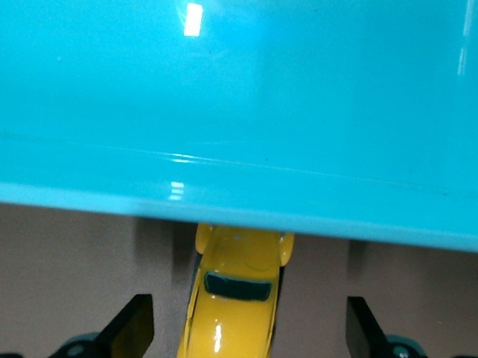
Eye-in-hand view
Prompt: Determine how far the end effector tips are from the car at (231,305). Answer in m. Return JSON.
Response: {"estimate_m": 0.019}

